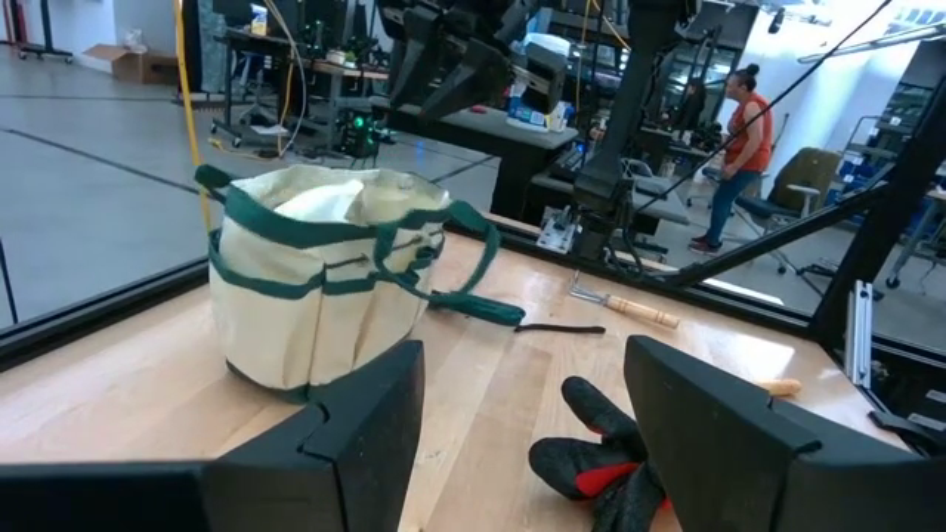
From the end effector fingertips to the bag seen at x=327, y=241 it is 22.3 cm.
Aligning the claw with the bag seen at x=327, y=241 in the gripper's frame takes 10.5 cm to the left and 3.1 cm down.
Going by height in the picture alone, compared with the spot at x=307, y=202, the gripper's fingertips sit lower.
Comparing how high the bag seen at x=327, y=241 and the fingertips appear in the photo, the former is higher.
